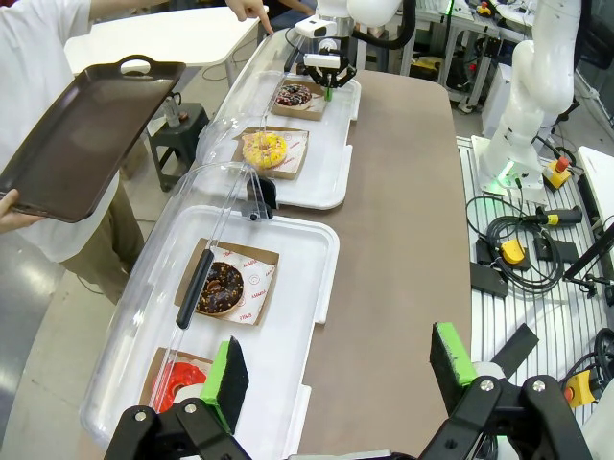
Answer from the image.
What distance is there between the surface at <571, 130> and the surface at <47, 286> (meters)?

3.916

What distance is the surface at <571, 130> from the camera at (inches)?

88.1

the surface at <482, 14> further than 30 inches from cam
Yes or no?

yes

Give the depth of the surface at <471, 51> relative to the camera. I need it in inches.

92.2

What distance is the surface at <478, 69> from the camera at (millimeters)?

2086

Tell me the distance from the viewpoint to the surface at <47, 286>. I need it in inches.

59.8

